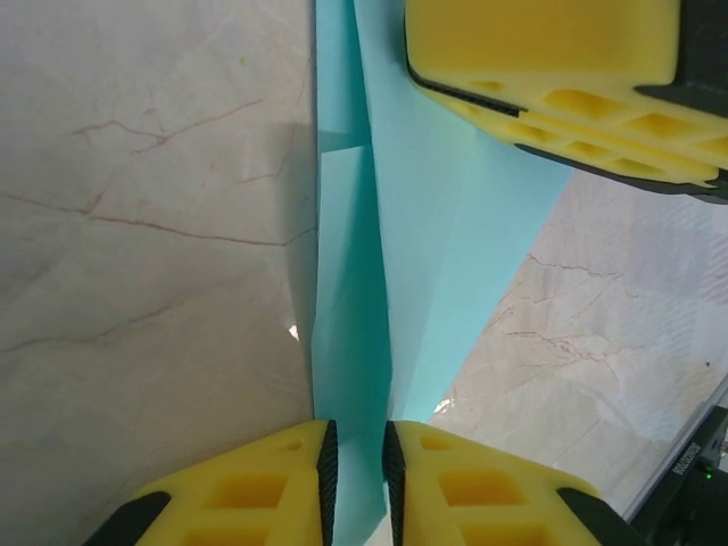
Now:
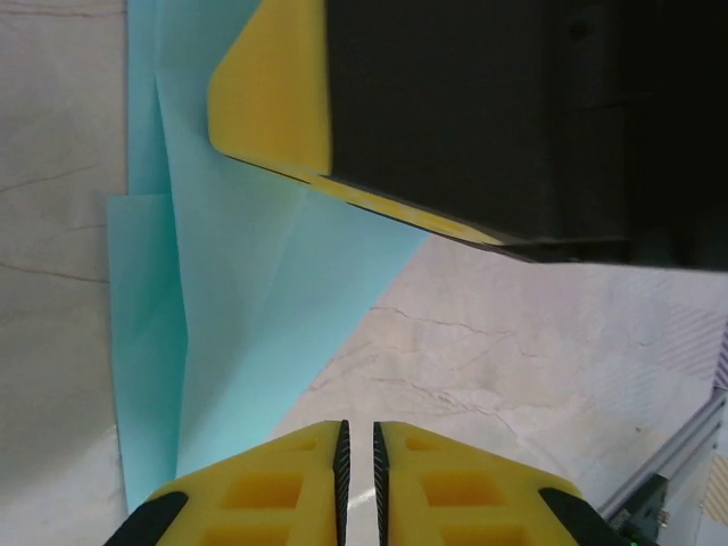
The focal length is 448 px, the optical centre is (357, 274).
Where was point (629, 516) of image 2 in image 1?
[699, 449]
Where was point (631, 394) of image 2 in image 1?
[705, 329]
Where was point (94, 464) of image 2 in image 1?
hidden
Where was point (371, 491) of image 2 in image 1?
hidden
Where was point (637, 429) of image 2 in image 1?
[707, 364]
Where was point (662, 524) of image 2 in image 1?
[723, 454]
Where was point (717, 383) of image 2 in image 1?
out of view
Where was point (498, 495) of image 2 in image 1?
on the gripper
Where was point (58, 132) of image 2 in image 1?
[223, 57]
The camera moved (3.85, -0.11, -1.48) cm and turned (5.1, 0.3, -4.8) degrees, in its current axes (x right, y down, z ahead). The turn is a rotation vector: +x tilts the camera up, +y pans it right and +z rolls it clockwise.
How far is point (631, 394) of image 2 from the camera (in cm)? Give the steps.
In image 1: (705, 329)
Lens distortion: small
Corrected for the turn = (705, 329) rotated by (-5.1, -0.3, 4.8) degrees = (700, 399)
Shift in x = 700 − 631 = 69 px
Pixels from centre = 700 − 357 = 343 px
Depth = (focal length × move right − pixels from centre × move ahead) ÷ shift = (448 × 3.85 − 343 × (-1.48)) ÷ 69 = (1724.8 − (-507.64)) ÷ 69 = 2232.44 ÷ 69 = 32.4 cm
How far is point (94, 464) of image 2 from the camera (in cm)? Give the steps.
In image 1: hidden, so can't triangulate
Estimated depth ≈ 9.8 cm
